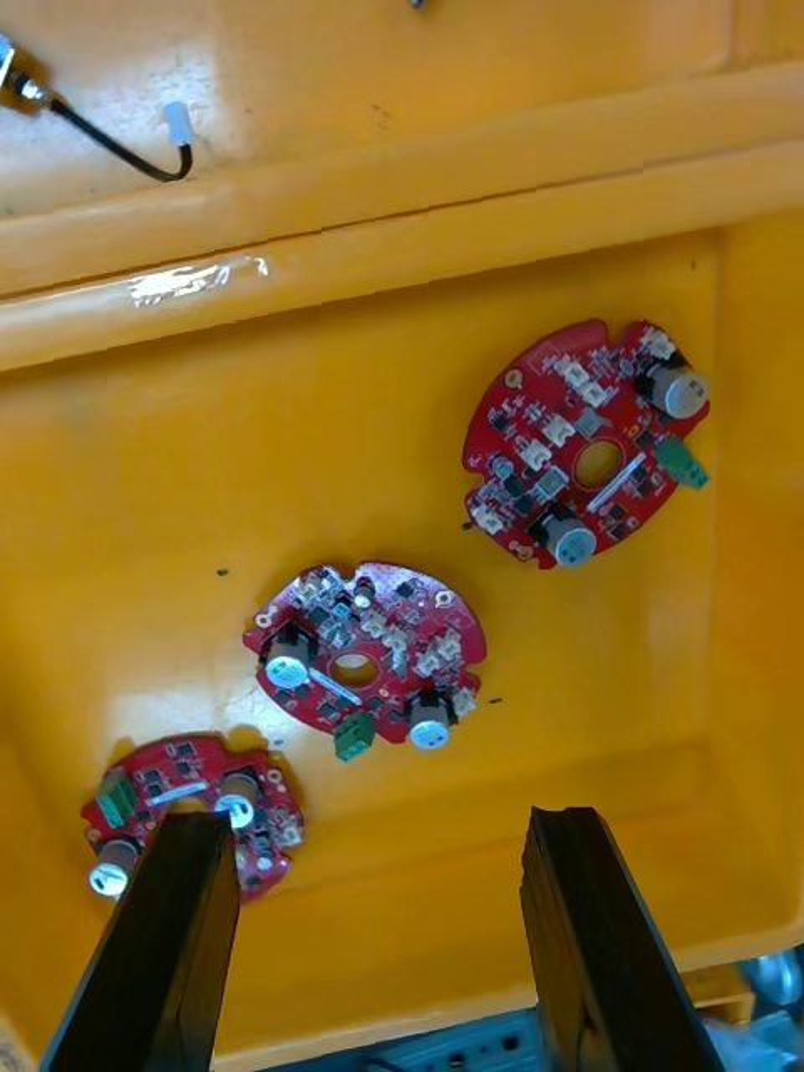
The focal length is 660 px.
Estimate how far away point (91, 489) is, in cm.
23.0
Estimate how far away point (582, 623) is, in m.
0.276
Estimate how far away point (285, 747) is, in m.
0.285
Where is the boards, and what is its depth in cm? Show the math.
Location: (371, 645)
Endpoints: (290, 585), (455, 725)
Span in pixels = sqrt((455 - 290)^2 + (725 - 585)^2) = 216 px
Actual span: about 8.8 cm
Distance = focal length * actual span / span in pixels = 660 * 8.8 / 216 = 26.9 cm
